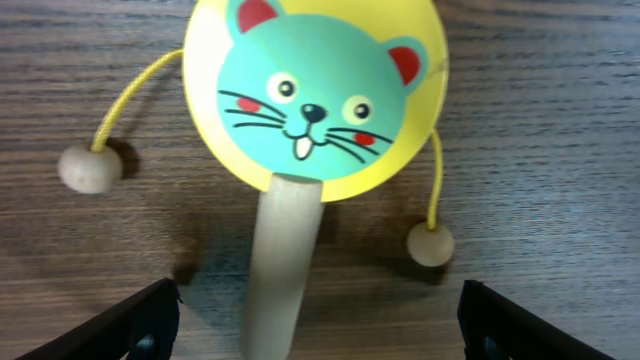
### What distance lies between the yellow disc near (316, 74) and the tips of the gripper? (Unit: millimetres)
Roughly 63 mm.

